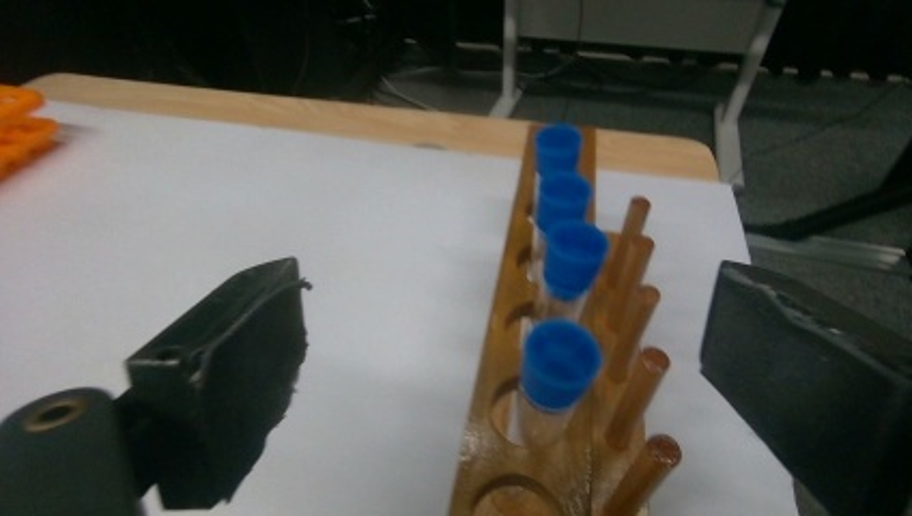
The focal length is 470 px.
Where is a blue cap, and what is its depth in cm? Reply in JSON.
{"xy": [562, 353], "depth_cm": 10.3}
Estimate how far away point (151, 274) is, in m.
0.303
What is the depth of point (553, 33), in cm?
157.0
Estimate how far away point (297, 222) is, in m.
0.334
